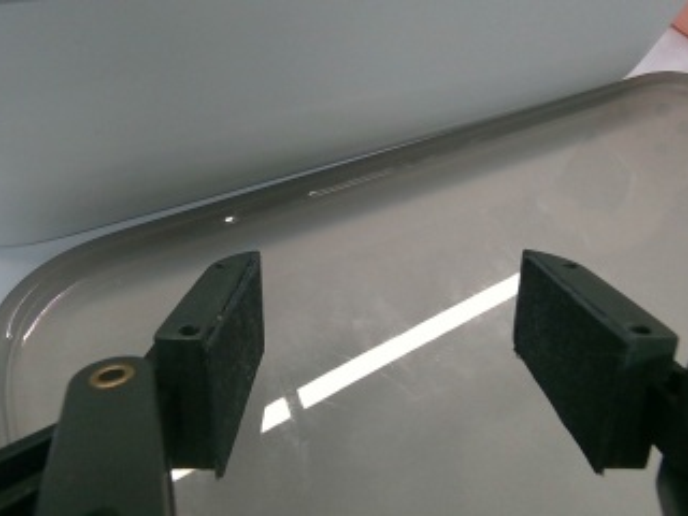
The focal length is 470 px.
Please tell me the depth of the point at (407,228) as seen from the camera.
Its depth is about 0.159 metres.
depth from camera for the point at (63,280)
The depth is 0.133 metres.
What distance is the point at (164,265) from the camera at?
Maybe 0.140 metres.
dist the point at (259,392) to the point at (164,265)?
approx 0.049 metres
